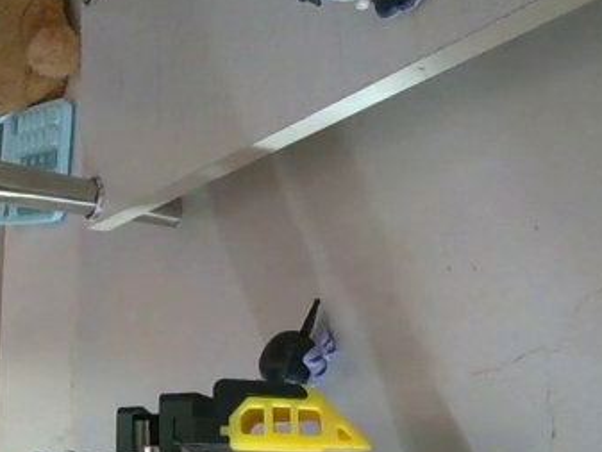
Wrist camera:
In this photo, does the surface at (490, 217) lie less than 200mm from the point the shot was taken from? no
The surface at (306, 427) and the surface at (84, 11): which of them is farther from the lens? surface at (84, 11)
Measure the surface at (490, 217) to the surface at (311, 286), straight line. (in mm) No need to be exact. 119
Of the surface at (43, 47) and the surface at (311, 286), which one is farther from the camera? surface at (43, 47)
is the surface at (275, 297) closer than 810mm to the camera yes
is the surface at (476, 308) closer than 200mm to the camera no
Please determine how far apart the surface at (43, 47) and the surface at (84, 11) are. (in mm) No need to be exact. 145
